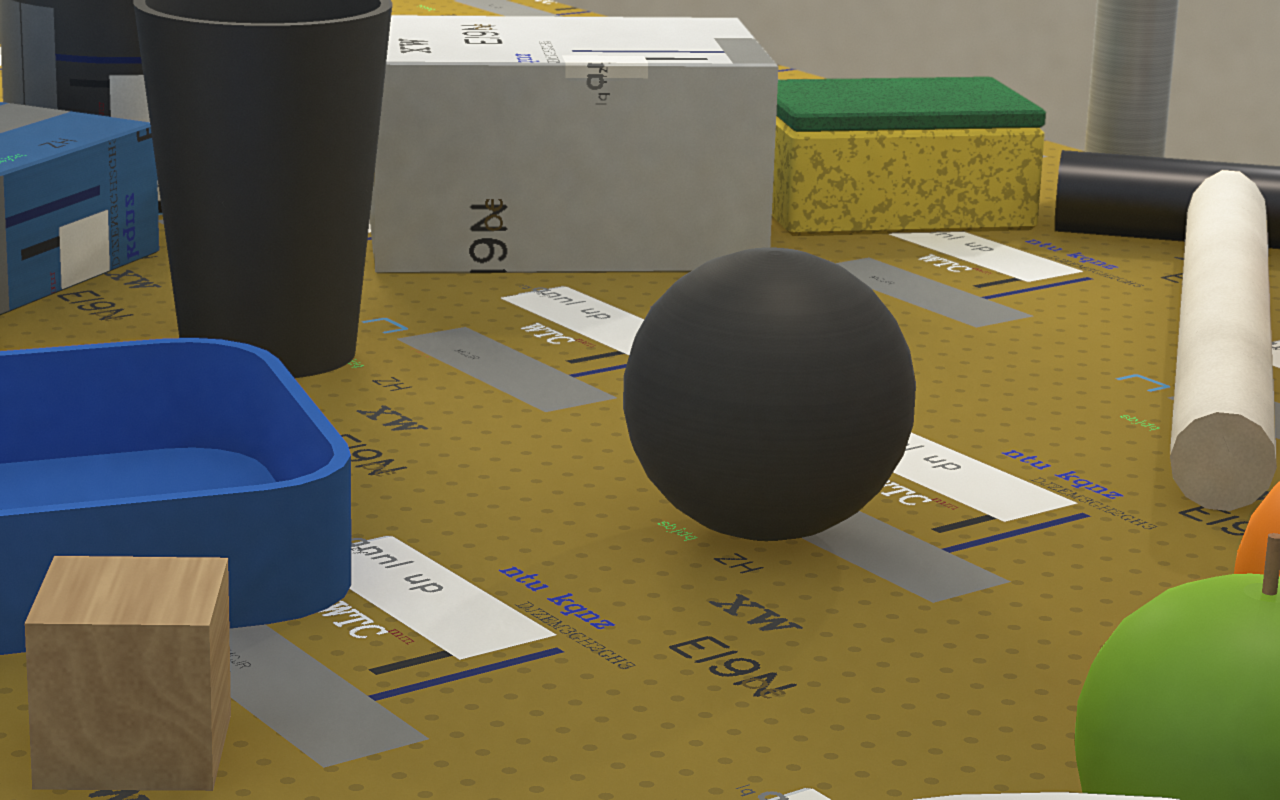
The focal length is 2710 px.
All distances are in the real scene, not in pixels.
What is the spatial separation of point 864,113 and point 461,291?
0.153 meters

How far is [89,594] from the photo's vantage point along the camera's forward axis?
49.7cm

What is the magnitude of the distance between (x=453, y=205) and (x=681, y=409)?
0.813 feet

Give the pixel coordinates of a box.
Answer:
(572, 145)

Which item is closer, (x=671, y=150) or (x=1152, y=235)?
(x=671, y=150)

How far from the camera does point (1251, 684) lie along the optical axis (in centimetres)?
43.7

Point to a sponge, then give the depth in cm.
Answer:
(905, 156), 88.2 cm

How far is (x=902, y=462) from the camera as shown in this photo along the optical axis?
0.677 m

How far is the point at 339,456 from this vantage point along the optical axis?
58.0cm

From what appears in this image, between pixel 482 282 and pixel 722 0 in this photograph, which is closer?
pixel 482 282

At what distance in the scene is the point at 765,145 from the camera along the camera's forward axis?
0.829 metres

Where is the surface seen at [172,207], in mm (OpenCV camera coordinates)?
(-124, -51, 717)

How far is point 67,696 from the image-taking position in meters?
0.488

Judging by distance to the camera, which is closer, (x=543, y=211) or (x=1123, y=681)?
(x=1123, y=681)

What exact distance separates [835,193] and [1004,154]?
58mm

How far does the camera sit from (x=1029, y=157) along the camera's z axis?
891 mm

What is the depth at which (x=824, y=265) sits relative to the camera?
606mm

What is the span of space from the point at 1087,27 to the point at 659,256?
9.672ft

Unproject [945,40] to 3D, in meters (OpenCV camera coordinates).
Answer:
(0.423, -0.498, 3.757)
